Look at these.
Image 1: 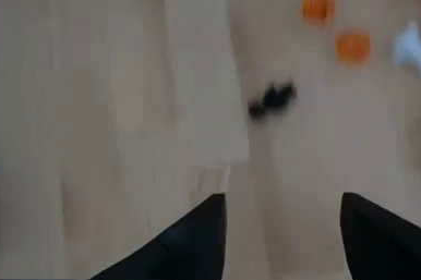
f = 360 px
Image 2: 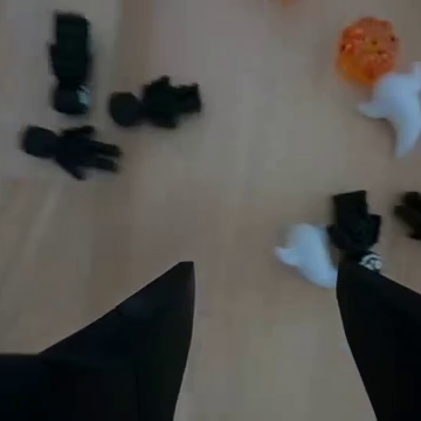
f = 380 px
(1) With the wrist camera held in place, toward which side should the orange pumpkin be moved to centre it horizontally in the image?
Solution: left
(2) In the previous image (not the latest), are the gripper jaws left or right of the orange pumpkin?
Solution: left
